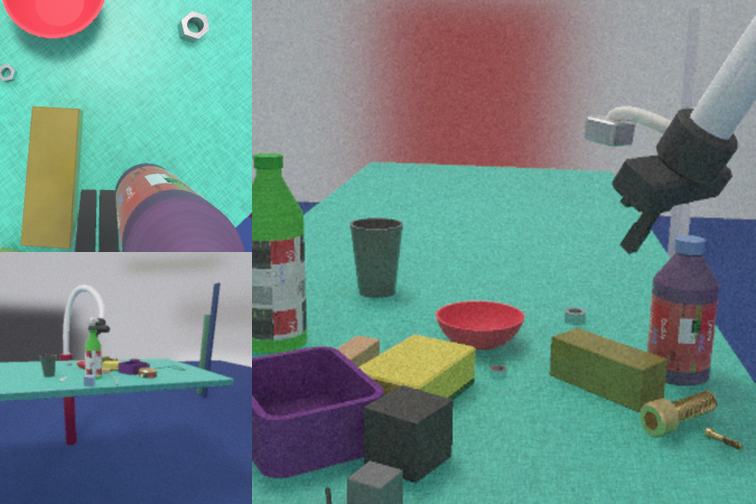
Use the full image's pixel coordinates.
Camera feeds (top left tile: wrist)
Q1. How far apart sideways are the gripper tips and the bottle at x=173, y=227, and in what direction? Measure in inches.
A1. 1.5 inches right.

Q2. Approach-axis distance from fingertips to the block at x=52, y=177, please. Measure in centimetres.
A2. 7.2 centimetres.

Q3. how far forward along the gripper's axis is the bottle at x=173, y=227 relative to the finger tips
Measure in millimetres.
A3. 8 millimetres.

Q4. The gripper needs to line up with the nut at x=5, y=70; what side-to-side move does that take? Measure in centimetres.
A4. 10.0 centimetres left.

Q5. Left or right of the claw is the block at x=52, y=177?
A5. Left.

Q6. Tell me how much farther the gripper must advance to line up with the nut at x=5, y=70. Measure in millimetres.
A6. 158 millimetres.

